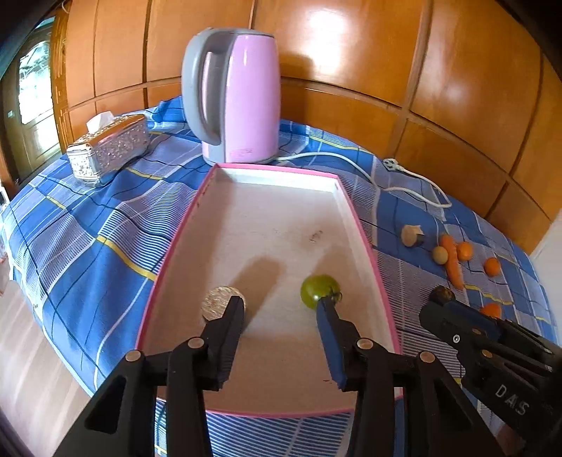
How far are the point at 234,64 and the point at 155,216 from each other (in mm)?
240

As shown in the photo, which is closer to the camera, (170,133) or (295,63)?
(295,63)

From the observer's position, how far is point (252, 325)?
0.167 m

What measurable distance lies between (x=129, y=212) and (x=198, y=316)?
18.5 cm

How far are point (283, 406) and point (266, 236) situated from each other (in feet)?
0.571

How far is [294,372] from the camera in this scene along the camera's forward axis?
14.3 cm

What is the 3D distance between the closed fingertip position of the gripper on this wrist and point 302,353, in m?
0.060

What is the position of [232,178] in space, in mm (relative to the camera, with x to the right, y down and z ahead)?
(-70, -100, 310)

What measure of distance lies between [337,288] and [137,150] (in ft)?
1.537

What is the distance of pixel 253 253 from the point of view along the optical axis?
222 millimetres

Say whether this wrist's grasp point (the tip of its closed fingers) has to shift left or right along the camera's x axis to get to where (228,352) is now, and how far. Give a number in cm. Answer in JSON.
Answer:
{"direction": "left", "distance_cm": 2.1}

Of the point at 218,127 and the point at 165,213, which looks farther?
the point at 218,127

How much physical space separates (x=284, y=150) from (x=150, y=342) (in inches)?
16.42

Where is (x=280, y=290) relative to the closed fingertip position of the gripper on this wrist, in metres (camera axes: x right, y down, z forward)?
(0.002, 0.007, 0.064)

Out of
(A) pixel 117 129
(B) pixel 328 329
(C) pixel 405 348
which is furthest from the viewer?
(A) pixel 117 129

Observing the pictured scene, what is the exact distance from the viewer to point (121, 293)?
164 millimetres

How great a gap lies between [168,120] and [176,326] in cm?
64.2

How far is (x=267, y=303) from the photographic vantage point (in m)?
0.183

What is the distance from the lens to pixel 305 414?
10.1 centimetres

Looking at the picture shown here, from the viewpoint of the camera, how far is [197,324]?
6.28 inches

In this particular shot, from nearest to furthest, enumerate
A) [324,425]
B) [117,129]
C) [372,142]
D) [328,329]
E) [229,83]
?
[328,329] < [324,425] < [229,83] < [117,129] < [372,142]

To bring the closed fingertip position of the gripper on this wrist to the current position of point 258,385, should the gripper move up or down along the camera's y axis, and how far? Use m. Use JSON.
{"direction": "down", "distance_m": 0.068}

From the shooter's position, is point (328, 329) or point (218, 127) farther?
point (218, 127)

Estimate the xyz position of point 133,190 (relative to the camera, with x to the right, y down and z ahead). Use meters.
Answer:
(-0.243, -0.090, 0.293)

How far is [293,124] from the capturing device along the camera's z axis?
448mm

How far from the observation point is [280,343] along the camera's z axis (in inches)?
6.27

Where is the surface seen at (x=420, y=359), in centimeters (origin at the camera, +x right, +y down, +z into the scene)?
(5.4, 4.4, 6.1)
